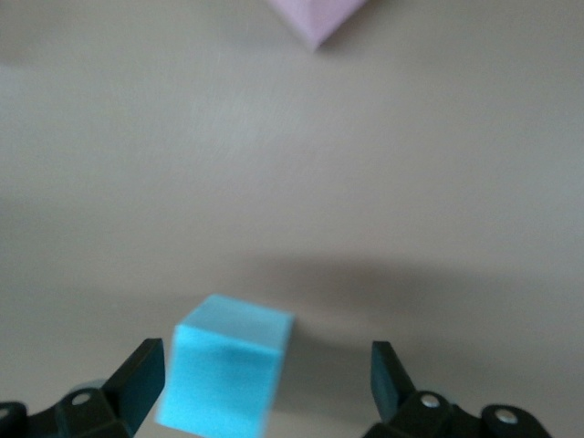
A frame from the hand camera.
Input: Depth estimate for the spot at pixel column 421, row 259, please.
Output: Roughly 24.5 centimetres.
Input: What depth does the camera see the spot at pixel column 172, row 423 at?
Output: Roughly 20.0 centimetres.
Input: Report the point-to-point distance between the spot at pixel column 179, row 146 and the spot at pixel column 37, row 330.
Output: Roughly 18.3 centimetres.
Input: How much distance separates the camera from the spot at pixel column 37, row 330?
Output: Roughly 27.3 centimetres.
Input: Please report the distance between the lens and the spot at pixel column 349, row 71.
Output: Roughly 24.1 centimetres.
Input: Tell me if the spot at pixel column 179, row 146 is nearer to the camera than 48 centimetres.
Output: Yep.
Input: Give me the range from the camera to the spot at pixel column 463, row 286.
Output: Roughly 24.3 centimetres.
